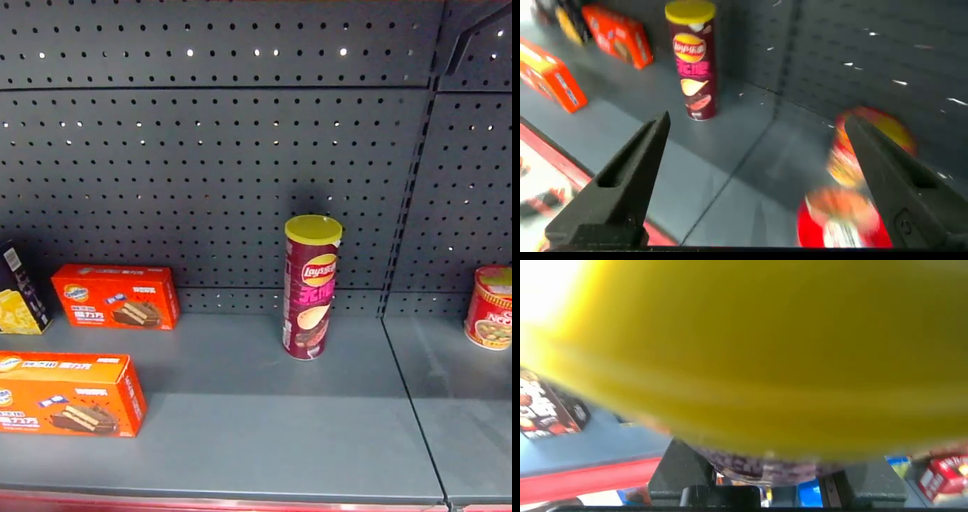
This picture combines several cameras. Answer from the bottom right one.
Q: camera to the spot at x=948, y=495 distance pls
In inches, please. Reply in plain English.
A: In camera coordinates, the spot at x=948, y=495 has a depth of 24.1 inches.
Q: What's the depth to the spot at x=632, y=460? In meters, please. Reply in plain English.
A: Relative to the camera, the spot at x=632, y=460 sits at a depth of 0.323 meters.
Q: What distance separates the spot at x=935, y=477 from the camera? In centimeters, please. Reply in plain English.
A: From the viewpoint of this photo, the spot at x=935, y=477 is 60.3 centimeters away.
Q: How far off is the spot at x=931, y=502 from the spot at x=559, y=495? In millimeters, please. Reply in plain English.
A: The straight-line distance between the spot at x=559, y=495 and the spot at x=931, y=502 is 836 millimeters.
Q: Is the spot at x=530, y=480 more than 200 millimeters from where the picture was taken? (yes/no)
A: yes
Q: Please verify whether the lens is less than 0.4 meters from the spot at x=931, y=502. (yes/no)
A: no
